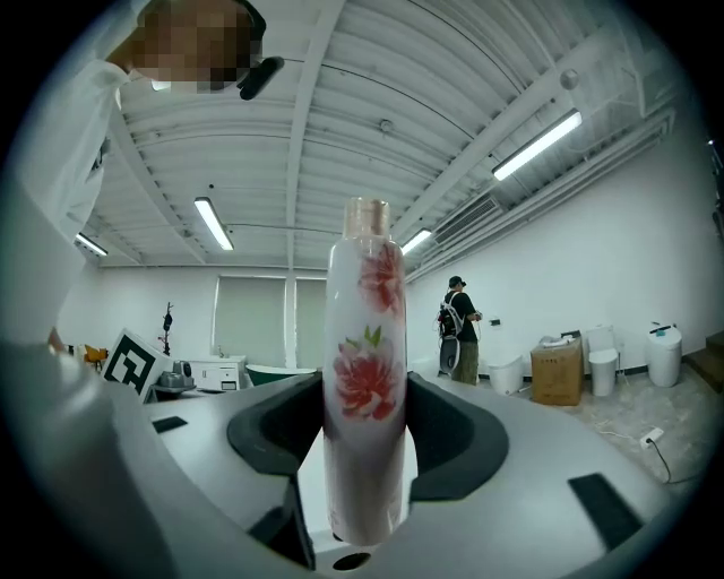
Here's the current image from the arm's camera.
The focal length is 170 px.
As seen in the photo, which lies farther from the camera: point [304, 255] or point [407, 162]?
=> point [304, 255]
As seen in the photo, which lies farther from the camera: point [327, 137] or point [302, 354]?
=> point [302, 354]
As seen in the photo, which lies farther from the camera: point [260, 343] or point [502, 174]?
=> point [260, 343]
